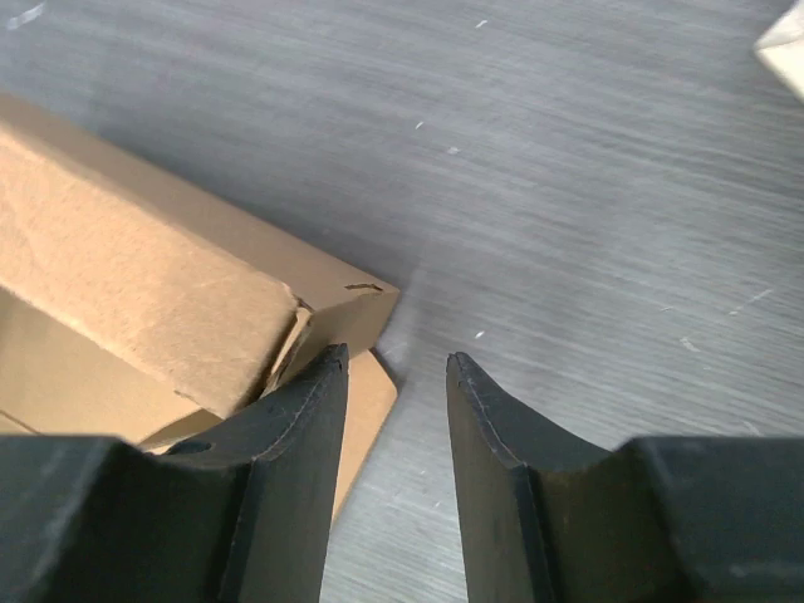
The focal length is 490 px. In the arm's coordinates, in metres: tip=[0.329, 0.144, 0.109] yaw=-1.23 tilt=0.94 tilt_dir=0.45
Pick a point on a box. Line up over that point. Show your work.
Box: at (157, 307)
Where the gripper would land: (426, 349)
Error right in the picture: about -0.047 m
Error up in the picture: about 0.014 m
Picture right, in the arm's axes = (cos(yaw), sin(yaw)) = (cos(-1.23), sin(-1.23)) = (0.334, -0.942)
Picture up, in the arm's axes = (-sin(yaw), cos(yaw)) = (0.942, 0.334)
Move = error right * picture right + error up * picture up = -0.047 * (0.334, -0.942) + 0.014 * (0.942, 0.334) = (-0.003, 0.049) m
Goal = tip + move = (0.329, 0.144) + (-0.003, 0.049) = (0.326, 0.193) m
Distance to move = sqrt((-0.003)^2 + 0.049^2) = 0.049 m
Lined up to begin with (within 0.02 m)? 0.049 >= 0.02, so no
